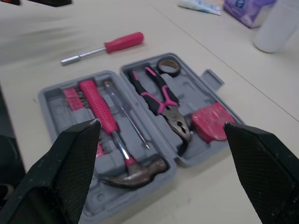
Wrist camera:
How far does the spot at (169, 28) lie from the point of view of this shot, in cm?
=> 43.6 cm
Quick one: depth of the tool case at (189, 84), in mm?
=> 315 mm
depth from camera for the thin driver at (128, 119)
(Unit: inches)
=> 10.1 in
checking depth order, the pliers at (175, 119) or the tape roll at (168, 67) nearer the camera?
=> the pliers
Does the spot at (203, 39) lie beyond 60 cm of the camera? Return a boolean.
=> false
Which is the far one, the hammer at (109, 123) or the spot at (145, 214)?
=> the hammer at (109, 123)
